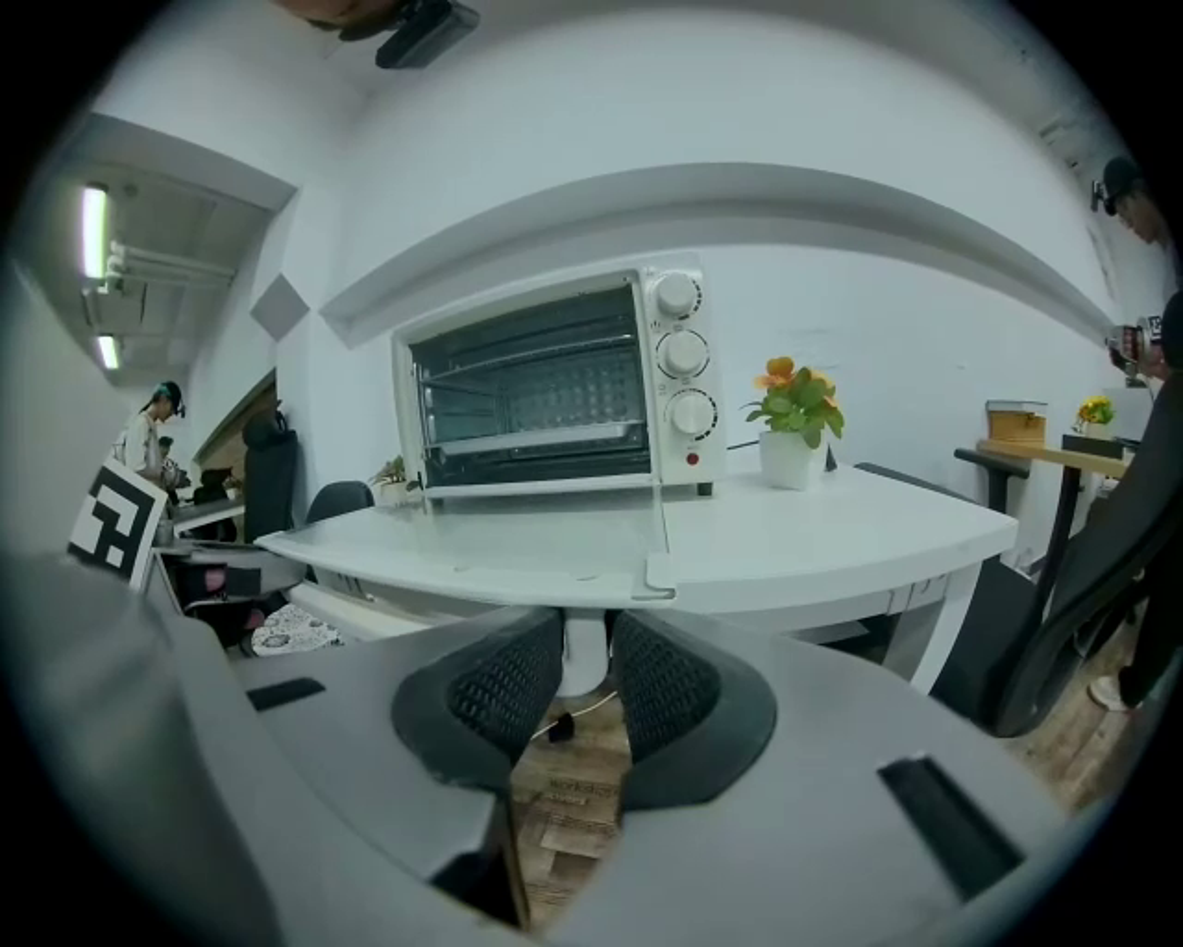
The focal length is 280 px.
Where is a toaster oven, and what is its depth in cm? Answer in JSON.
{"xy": [581, 383], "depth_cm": 52.6}
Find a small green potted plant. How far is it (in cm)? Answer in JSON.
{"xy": [799, 405], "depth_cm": 24.7}
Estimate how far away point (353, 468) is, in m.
0.943
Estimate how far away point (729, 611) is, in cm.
14.0
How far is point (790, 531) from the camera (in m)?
0.175
